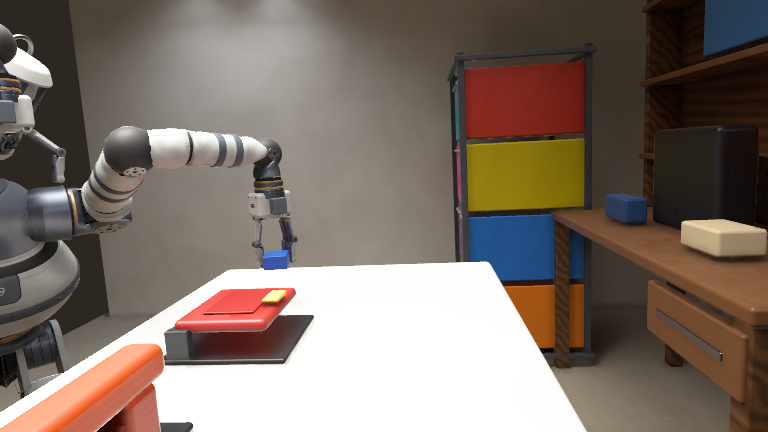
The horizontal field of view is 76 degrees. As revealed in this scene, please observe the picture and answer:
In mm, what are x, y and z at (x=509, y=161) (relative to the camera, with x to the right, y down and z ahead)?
(578, -251, 2253)

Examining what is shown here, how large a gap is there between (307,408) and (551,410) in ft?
1.038

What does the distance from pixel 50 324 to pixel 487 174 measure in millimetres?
1744

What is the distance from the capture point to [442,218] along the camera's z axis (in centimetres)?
318.9

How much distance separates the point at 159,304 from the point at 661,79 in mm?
3286

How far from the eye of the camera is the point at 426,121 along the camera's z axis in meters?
3.112

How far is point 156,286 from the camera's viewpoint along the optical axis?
11.203 ft

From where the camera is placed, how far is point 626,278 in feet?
10.326

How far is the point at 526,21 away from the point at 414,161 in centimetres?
108.6

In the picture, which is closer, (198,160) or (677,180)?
(198,160)

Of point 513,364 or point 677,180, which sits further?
point 677,180

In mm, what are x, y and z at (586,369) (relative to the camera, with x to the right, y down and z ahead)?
(960, 728, 2318)

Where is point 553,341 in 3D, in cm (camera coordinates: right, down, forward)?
(81.6, 60.4, 235.2)

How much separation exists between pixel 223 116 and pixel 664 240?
267.1 centimetres

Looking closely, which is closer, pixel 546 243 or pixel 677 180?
pixel 677 180

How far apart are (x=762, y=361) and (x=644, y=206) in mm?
923

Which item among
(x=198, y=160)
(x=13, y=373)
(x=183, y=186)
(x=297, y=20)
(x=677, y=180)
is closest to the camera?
(x=198, y=160)

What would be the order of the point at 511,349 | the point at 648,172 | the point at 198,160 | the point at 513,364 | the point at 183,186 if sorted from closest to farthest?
1. the point at 513,364
2. the point at 511,349
3. the point at 198,160
4. the point at 648,172
5. the point at 183,186

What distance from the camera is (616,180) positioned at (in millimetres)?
3069

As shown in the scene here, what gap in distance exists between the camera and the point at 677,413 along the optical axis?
191.3cm

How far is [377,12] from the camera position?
9.990ft

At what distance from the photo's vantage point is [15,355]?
112.9cm

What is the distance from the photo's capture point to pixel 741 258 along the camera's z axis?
1.241 m
